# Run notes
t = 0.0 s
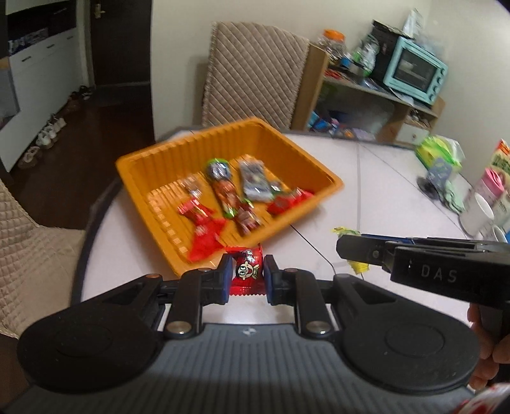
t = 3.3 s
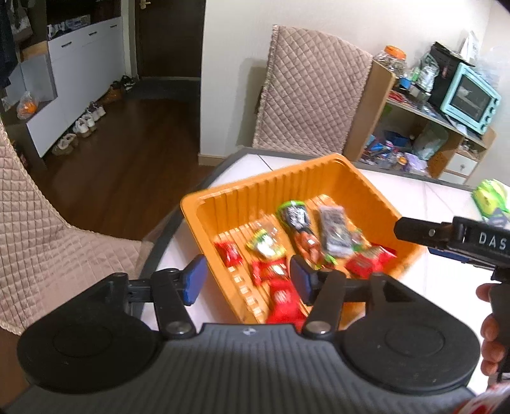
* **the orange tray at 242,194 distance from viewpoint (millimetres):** 304
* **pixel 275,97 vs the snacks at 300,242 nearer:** snacks at 300,242
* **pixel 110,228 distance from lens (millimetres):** 1121
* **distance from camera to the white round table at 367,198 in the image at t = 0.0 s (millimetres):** 438
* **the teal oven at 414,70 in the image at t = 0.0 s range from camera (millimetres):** 927
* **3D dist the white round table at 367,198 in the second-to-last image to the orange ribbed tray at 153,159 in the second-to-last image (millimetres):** 399
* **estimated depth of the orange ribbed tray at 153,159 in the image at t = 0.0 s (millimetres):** 333
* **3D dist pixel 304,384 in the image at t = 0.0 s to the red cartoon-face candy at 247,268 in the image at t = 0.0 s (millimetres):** 104
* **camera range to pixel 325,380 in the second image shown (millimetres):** 40
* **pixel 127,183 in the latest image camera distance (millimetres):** 1344
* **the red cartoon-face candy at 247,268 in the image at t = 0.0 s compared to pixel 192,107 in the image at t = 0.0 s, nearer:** red cartoon-face candy at 247,268 in the image at t = 0.0 s
